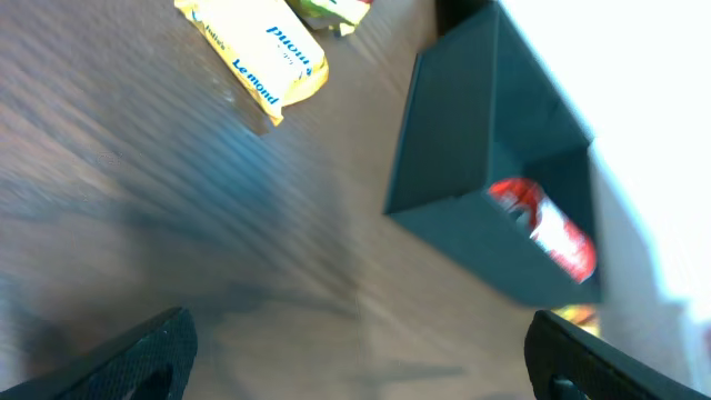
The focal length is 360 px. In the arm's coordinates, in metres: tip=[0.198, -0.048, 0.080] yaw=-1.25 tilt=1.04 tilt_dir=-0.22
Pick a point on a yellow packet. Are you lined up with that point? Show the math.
Yellow packet: pixel (261, 50)
Where the gripper would land if lowered straight down: (214, 332)
Gap right in the image ≈ -0.008 m, after correcting for the viewing angle (in raw pixels, the point is right of the landing spot)
Gap up in the image ≈ 0.141 m
Image right, in the arm's axes = (cos(yaw), sin(yaw)) = (cos(-1.25), sin(-1.25)) = (0.315, -0.949)
Image up, in the arm's axes = (-sin(yaw), cos(yaw)) = (0.949, 0.315)
Move = gap right × image right + gap up × image up = -0.008 × (0.315, -0.949) + 0.141 × (0.949, 0.315) = (0.131, 0.052) m
Goal = tip + move = (0.198, -0.048) + (0.131, 0.052) = (0.329, 0.004) m
Length of the move = √(0.131² + 0.052²) = 0.141 m
Lined up (within 0.02 m)? 0.141 ≥ 0.02, so no
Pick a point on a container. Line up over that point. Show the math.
Container: pixel (478, 167)
Where the gripper would land if lowered straight down: (214, 332)
Gap right in the image ≈ 0.111 m
Gap up in the image ≈ 0.093 m
Image right, in the arm's axes = (cos(yaw), sin(yaw)) = (cos(-1.25), sin(-1.25)) = (0.315, -0.949)
Image up, in the arm's axes = (-sin(yaw), cos(yaw)) = (0.949, 0.315)
Move = gap right × image right + gap up × image up = 0.111 × (0.315, -0.949) + 0.093 × (0.949, 0.315) = (0.123, -0.076) m
Goal = tip + move = (0.198, -0.048) + (0.123, -0.076) = (0.321, -0.124) m
Length of the move = √(0.123² + (-0.076)²) = 0.145 m
Lined up already (within 0.02 m)? 0.145 ≥ 0.02, so no
